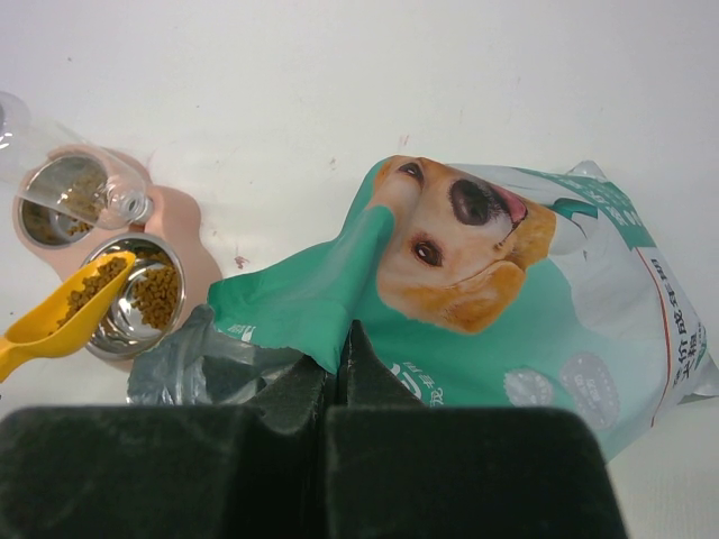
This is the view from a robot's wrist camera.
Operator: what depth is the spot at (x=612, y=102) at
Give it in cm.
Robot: 45.4
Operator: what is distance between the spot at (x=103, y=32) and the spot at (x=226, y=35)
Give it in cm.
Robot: 19.0
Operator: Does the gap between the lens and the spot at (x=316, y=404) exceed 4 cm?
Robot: Yep
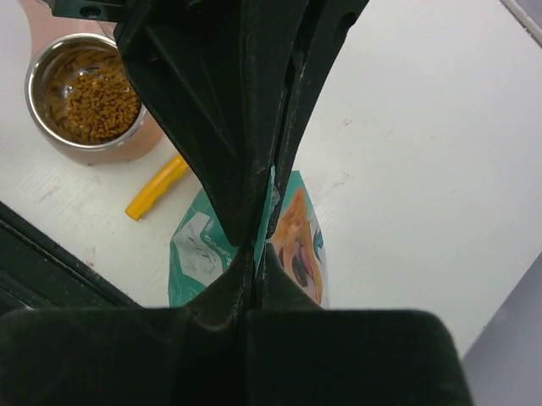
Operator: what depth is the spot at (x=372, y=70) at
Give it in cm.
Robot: 48.9
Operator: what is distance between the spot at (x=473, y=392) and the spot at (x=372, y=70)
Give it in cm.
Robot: 53.1
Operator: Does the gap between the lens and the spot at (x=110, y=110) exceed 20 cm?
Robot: Yep
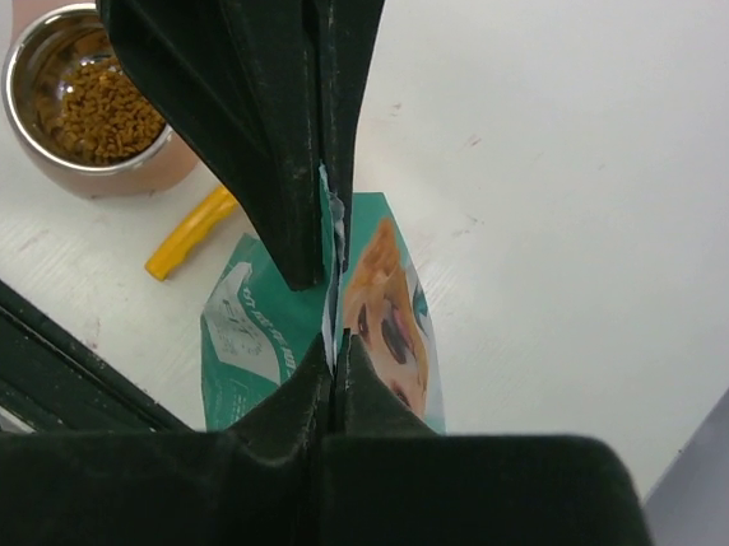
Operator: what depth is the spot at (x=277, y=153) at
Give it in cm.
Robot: 10.9
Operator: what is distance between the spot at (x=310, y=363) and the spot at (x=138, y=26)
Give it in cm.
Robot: 9.0
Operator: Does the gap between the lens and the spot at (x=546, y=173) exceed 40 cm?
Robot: Yep
